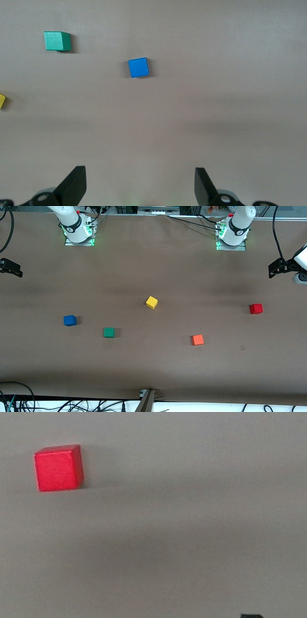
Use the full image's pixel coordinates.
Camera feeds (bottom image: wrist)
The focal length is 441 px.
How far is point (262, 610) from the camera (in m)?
0.598
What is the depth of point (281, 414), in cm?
55.7
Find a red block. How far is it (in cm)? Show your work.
Position in the image: (58, 468)
Opposite edges: (57, 447), (61, 491)
Apparent span = sqrt((61 - 57)^2 + (491 - 447)^2) = 44 px
Real span ≈ 5.3 cm
Depth = focal length * real span / apparent span = 441 * 5.3 / 44 = 53.1 cm
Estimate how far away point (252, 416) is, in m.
0.559
